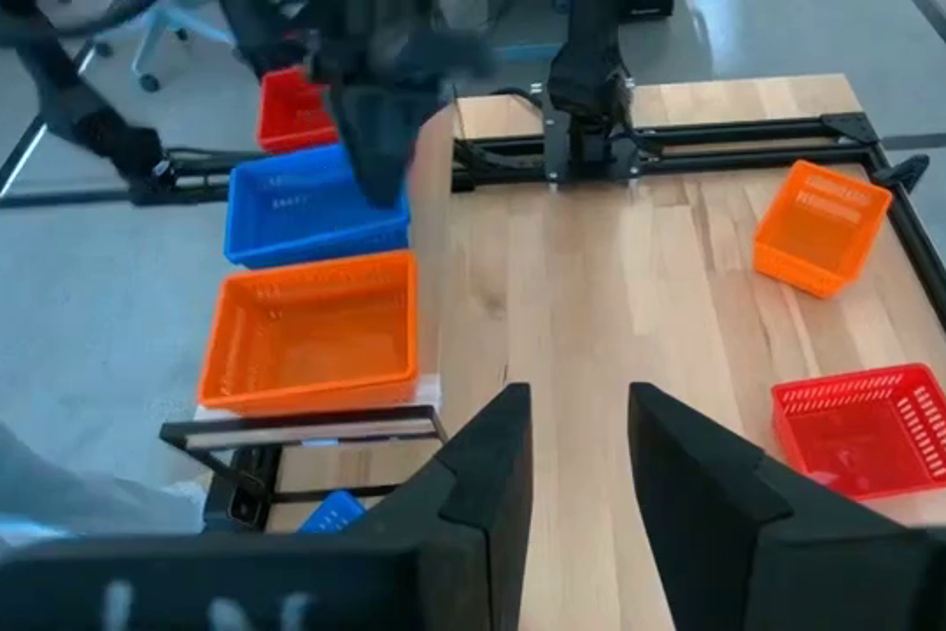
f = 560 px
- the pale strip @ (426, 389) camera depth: 44 cm
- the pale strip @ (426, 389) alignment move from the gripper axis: 9 cm to the left; 16 cm down
